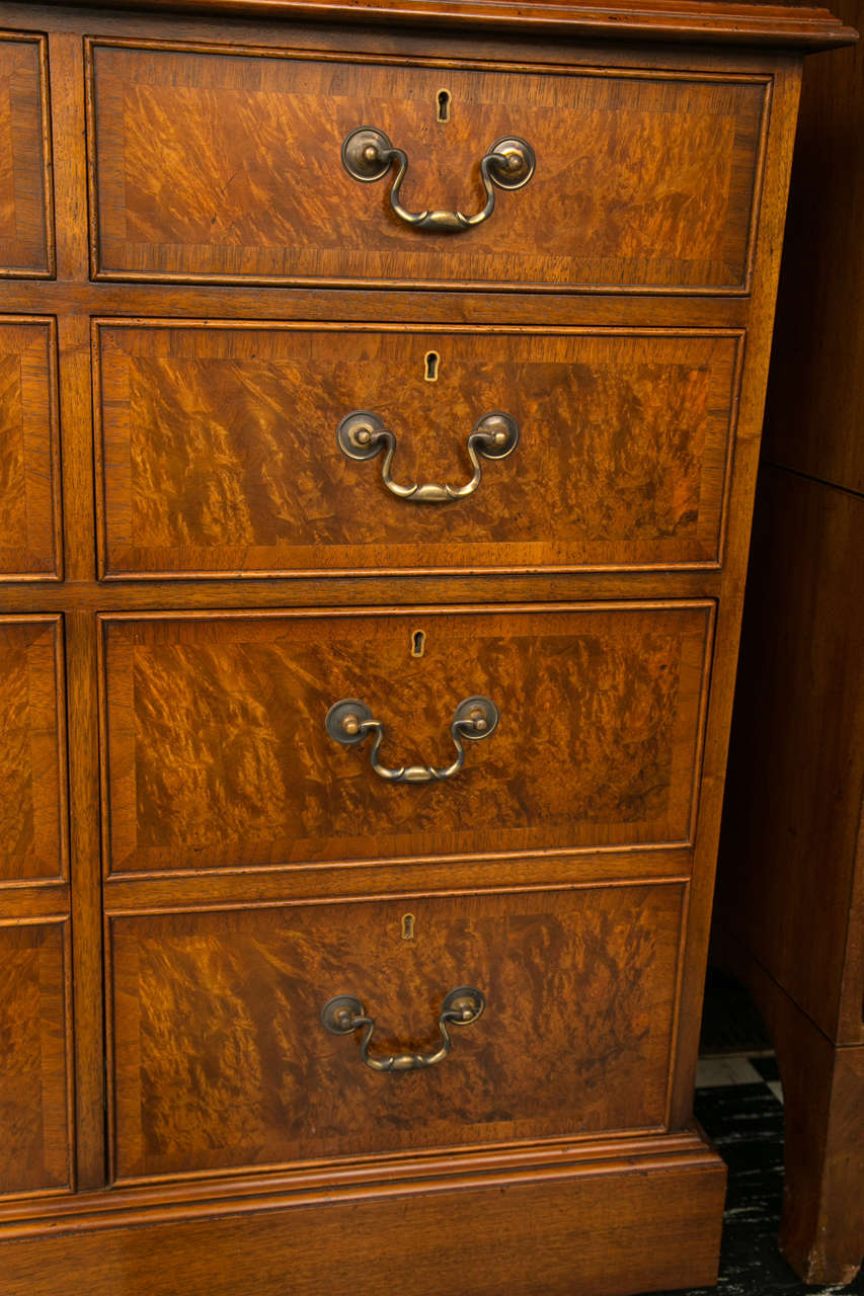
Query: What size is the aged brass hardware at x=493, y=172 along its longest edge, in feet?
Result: About 0.4 feet
